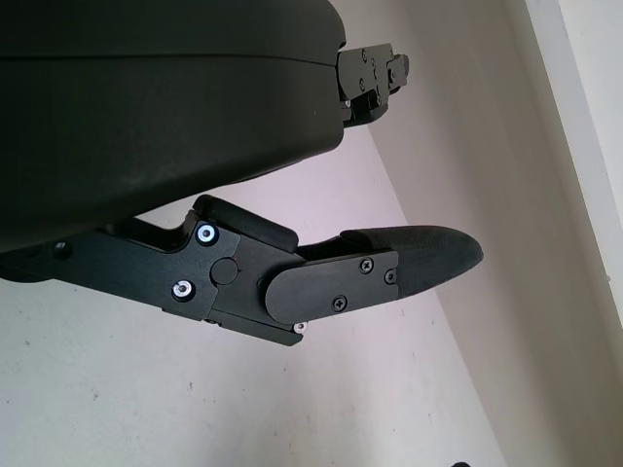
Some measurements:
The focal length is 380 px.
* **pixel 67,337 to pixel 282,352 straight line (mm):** 122
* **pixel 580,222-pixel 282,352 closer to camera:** pixel 282,352
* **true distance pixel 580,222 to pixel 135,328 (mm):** 556
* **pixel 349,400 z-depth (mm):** 272
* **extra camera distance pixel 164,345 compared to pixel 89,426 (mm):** 34
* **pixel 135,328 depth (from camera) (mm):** 152
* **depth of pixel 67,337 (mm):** 130
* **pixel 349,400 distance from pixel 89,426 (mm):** 187
